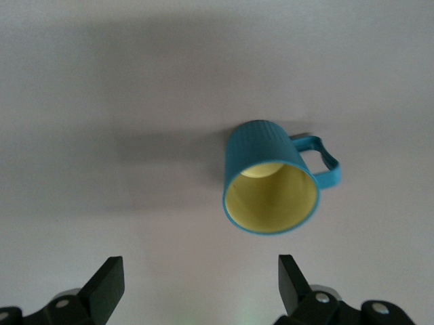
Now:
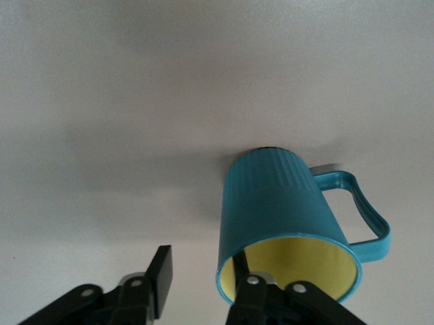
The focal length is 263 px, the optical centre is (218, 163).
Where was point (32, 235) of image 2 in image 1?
[74, 200]
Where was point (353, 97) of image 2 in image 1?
[316, 81]
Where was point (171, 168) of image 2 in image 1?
[186, 139]
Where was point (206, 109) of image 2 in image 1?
[211, 92]
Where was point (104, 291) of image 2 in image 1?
[128, 252]
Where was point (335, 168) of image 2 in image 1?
[308, 135]
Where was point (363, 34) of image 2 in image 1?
[319, 36]
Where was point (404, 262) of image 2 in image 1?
[371, 217]
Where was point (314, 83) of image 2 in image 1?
[288, 71]
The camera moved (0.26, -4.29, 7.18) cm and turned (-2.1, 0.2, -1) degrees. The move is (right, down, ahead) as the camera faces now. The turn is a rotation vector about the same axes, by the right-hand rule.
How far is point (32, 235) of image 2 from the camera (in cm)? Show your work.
Match in image 1: (74, 200)
Lens distortion: small
Corrected for the turn = (74, 200) rotated by (2.1, -0.2, 1) degrees = (73, 188)
Disparity in y = 188 - 235 = -47 px
Pixels from centre = 188 - 163 = 25 px
Depth = (focal length * move down - pixels from centre * move ahead) / disparity = (263 * (-4.29) - 25 * 7.18) / (-47) = (-1128.27 - 179.5) / (-47) = -1307.77 / (-47) = 27.8 cm
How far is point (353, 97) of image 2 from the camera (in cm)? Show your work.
Match in image 1: (316, 81)
Lens distortion: small
Corrected for the turn = (316, 81) rotated by (2.1, -0.2, 1) degrees = (318, 72)
Disparity in x = 318 - 353 = -35 px
Pixels from centre = 318 - 218 = 100 px
Depth = (focal length * move right - pixels from centre * move ahead) / disparity = (263 * 0.26 - 100 * 7.18) / (-35) = (68.38 - 718) / (-35) = -649.62 / (-35) = 18.6 cm
